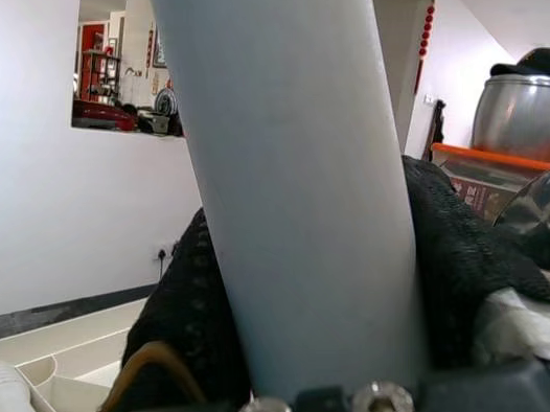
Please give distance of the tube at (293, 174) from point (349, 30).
approximately 2.3 cm
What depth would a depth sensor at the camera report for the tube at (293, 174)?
approximately 5.9 cm
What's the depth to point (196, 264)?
approximately 6.7 cm
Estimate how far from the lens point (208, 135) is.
approximately 6.3 cm
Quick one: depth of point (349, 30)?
approximately 6.1 cm
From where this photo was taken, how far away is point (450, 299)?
approximately 6.0 cm
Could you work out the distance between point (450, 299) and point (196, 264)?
approximately 3.8 cm
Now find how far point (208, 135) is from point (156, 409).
approximately 4.3 cm
